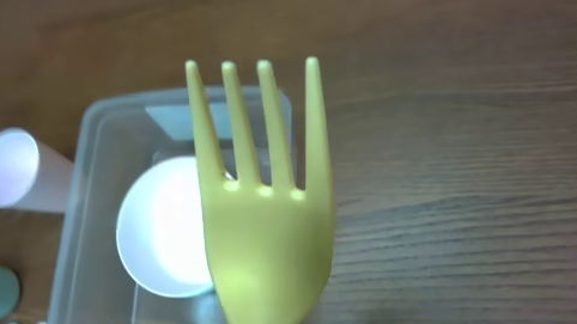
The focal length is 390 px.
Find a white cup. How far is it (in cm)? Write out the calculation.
Pixel: (159, 226)
Edge pixels: (151, 168), (169, 297)
Size in pixels = √((169 - 151)² + (297 - 168)²) = 130 px
Physical size ≈ 11.4 cm
Distance from the camera = focal length · physical size / size in pixels = 390 · 11.4 / 130 = 34.2 cm
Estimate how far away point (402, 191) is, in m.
0.348
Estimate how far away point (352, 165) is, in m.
0.365
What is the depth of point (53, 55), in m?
0.504
